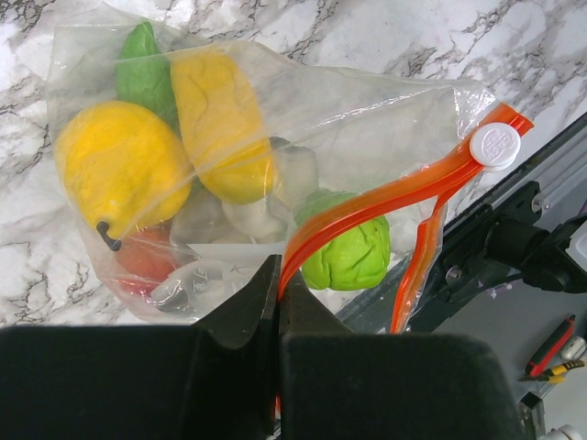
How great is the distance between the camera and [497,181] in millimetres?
487

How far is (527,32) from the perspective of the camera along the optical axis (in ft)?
1.389

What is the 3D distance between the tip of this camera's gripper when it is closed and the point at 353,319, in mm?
319

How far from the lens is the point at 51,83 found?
0.235 m

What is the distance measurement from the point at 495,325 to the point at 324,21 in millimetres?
551

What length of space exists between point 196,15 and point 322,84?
0.116 meters

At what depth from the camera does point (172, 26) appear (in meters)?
0.257

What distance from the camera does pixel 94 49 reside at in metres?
0.240

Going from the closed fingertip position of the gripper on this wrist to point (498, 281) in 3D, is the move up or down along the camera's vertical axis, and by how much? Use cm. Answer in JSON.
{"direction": "down", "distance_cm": 6.9}

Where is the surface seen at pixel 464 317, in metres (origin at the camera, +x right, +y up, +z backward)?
(0.259, -0.143, -0.548)

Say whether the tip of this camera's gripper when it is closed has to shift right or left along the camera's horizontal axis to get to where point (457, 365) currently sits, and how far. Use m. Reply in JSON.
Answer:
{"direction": "right", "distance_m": 0.020}

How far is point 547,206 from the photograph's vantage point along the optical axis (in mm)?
562

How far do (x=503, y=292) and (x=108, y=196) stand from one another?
59.1 centimetres

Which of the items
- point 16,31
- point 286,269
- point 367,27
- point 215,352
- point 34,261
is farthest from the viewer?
point 367,27

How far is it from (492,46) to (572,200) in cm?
34.8

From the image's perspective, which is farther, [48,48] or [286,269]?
[48,48]

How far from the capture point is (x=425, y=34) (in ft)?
1.174

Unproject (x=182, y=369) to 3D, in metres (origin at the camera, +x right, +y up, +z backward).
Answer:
(-0.011, -0.014, -0.035)

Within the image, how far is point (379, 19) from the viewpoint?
32.9cm

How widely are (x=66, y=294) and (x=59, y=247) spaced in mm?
40

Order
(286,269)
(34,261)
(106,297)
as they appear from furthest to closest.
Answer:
(106,297) > (34,261) > (286,269)

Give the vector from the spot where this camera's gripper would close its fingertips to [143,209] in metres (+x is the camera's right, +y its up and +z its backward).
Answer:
(-0.094, 0.029, -0.086)

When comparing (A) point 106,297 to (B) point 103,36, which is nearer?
(B) point 103,36

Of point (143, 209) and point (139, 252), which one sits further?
point (139, 252)

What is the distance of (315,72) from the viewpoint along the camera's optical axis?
0.315 metres

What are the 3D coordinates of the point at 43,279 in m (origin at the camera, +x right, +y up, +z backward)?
(-0.192, -0.042, -0.270)

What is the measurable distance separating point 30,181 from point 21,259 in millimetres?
59
